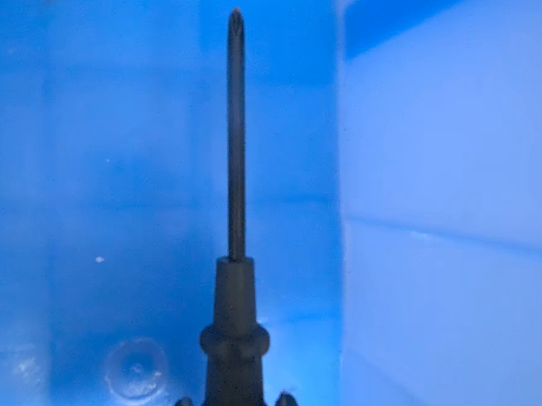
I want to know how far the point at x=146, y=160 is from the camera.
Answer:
The camera sees the point at x=146, y=160 at a depth of 4.4in.
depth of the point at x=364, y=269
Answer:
Relative to the camera, the point at x=364, y=269 sits at a depth of 4.7in.
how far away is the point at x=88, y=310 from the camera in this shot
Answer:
Looking through the camera, the point at x=88, y=310 is about 4.2in away.
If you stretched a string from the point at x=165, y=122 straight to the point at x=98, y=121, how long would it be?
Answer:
Measured point to point, the point at x=165, y=122 and the point at x=98, y=121 are 0.7in apart.
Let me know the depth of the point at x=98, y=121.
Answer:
The z-distance from the camera to the point at x=98, y=121 is 4.2in.
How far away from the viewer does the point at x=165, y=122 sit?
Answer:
From where the picture was taken, the point at x=165, y=122 is about 4.4in away.
